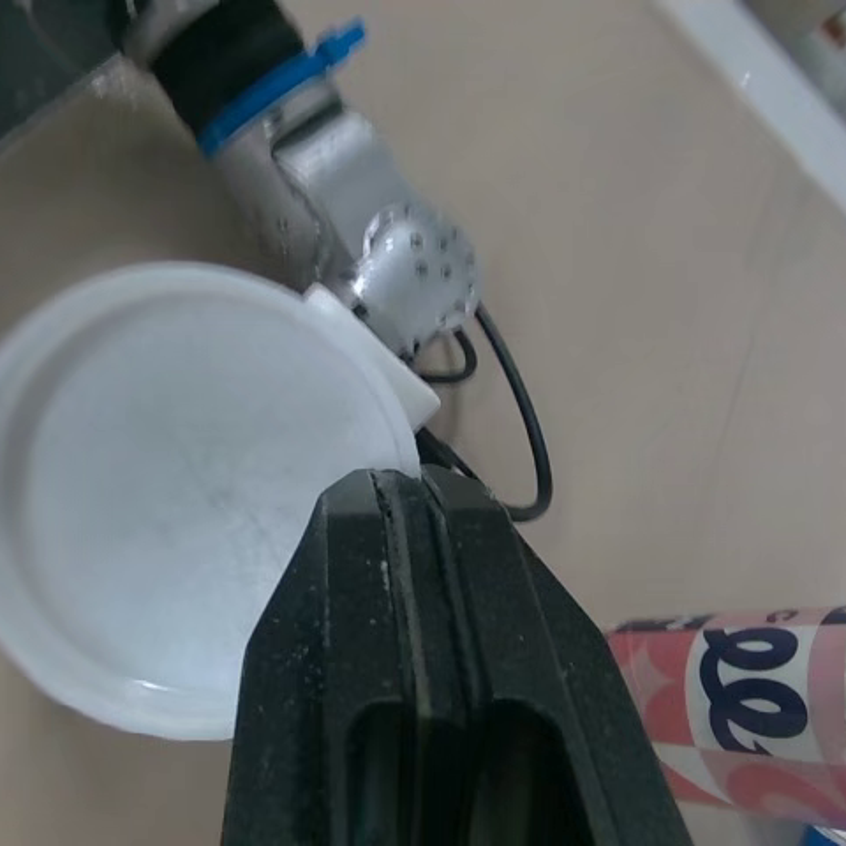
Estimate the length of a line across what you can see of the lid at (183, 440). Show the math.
Real span ≈ 6.3 cm
Endpoints: (23, 668), (289, 290)
Span in pixels = √((289 - 23)² + (668 - 290)²) = 462 px
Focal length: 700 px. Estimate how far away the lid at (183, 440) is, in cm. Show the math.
Distance from the camera = focal length · real span / span in pixels = 700 · 6.3 / 462 = 9.5 cm
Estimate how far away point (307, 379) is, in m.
0.103
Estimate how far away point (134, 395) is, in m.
0.100
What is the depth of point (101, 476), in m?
0.099
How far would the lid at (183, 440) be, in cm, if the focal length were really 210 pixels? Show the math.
Distance from the camera = focal length · real span / span in pixels = 210 · 6.3 / 462 = 2.9 cm
